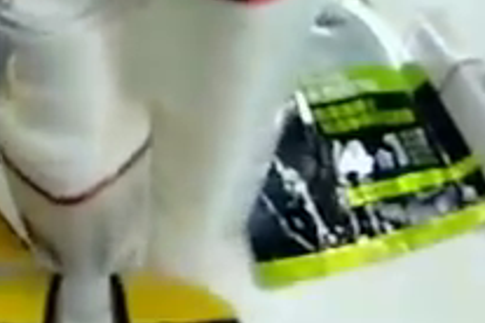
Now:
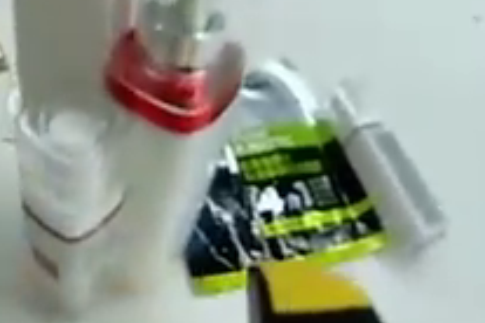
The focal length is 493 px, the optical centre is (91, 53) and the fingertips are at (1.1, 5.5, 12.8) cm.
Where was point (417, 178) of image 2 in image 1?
out of view
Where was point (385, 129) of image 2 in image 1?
out of view
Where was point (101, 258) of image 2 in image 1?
[122, 236]
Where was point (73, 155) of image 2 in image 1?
[49, 34]
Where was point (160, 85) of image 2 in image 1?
out of view
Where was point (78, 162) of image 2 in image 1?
[59, 47]
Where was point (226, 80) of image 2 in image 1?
out of view
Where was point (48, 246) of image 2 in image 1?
[34, 214]
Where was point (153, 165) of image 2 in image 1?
[194, 61]
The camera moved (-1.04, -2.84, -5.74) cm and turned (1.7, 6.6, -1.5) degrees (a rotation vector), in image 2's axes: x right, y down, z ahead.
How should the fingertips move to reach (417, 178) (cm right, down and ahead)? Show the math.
Same point in image 1: out of view, so can't triangulate
Estimated depth ~ 22.6 cm
Right of the camera ~ 18.3 cm
Down from the camera ~ 7.0 cm
From the fingertips = (right, down, depth) - fingertips = (18.3, 7.0, 22.6) - (1.1, 5.5, 12.8) = (17.2, 1.5, 9.8) cm
Between the fingers? no
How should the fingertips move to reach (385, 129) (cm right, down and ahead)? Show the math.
Same point in image 1: out of view, so can't triangulate
Estimated depth ~ 25.3 cm
Right of the camera ~ 17.4 cm
Down from the camera ~ 4.5 cm
From the fingertips = (right, down, depth) - fingertips = (17.4, 4.5, 25.3) - (1.1, 5.5, 12.8) = (16.3, -1.0, 12.5) cm
Between the fingers? no
